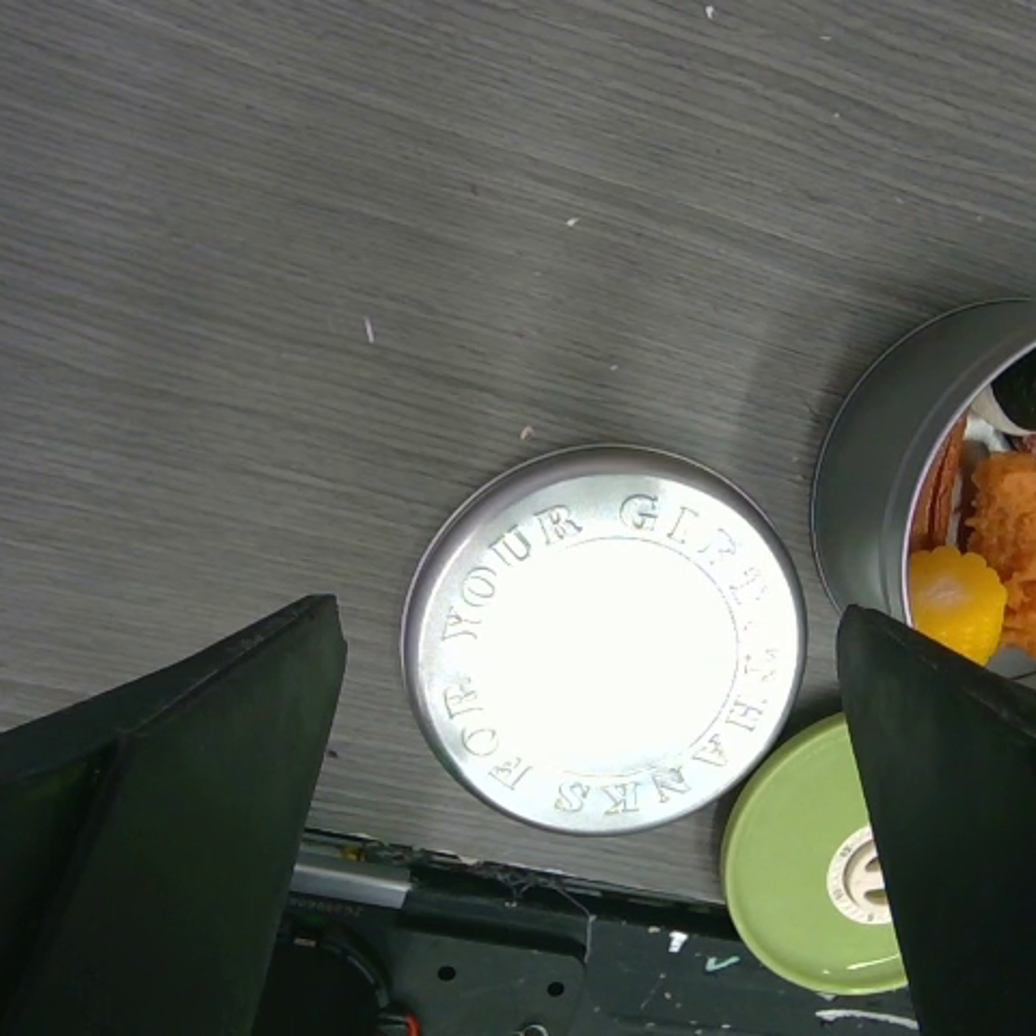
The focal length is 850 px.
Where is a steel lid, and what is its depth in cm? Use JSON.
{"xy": [607, 620], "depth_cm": 26.8}
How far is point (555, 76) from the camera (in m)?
0.243
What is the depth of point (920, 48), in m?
0.255
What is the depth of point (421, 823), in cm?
29.1
